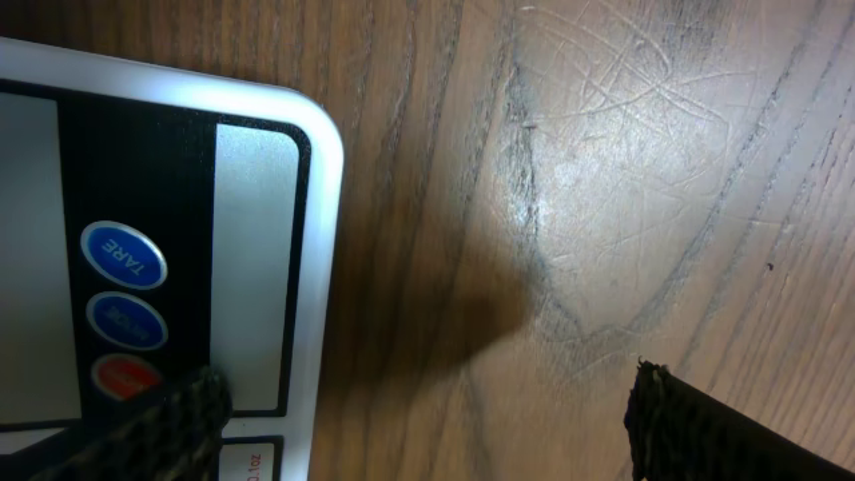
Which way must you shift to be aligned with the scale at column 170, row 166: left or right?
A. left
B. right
A
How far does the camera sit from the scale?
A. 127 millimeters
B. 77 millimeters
B
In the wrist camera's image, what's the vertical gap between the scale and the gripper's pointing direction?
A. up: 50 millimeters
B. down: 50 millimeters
A
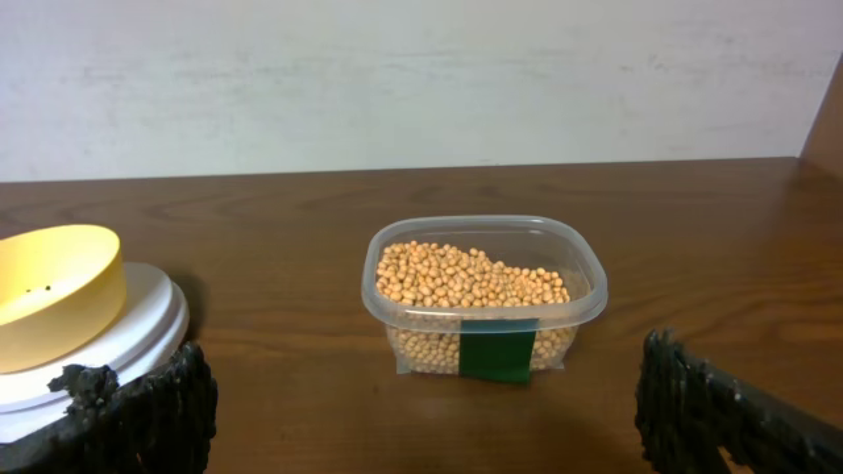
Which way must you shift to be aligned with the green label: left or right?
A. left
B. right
B
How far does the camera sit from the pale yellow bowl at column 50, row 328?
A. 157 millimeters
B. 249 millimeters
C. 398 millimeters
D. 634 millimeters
B
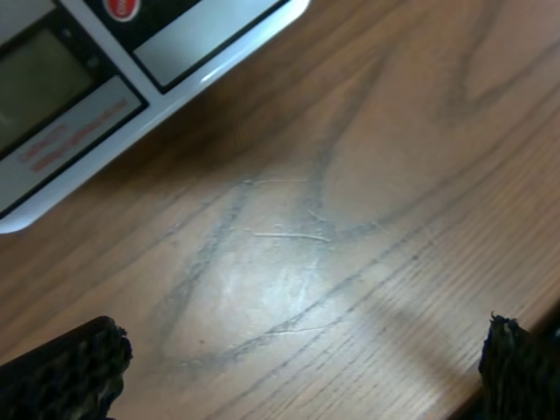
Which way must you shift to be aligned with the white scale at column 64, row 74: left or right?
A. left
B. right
A
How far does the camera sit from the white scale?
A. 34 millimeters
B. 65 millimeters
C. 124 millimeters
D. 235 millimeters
C
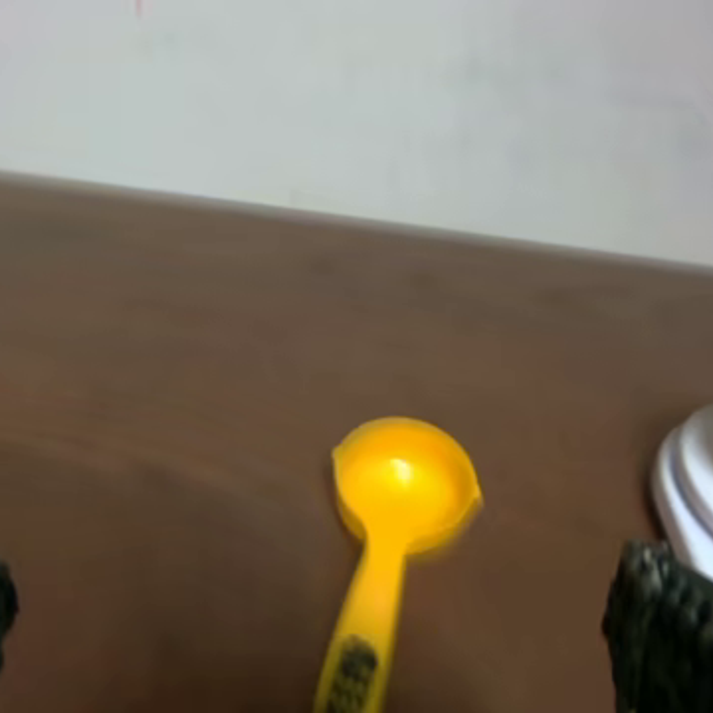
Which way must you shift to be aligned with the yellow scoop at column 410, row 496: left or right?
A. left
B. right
B
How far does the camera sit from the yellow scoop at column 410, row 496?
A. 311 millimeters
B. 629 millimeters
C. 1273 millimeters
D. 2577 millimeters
A
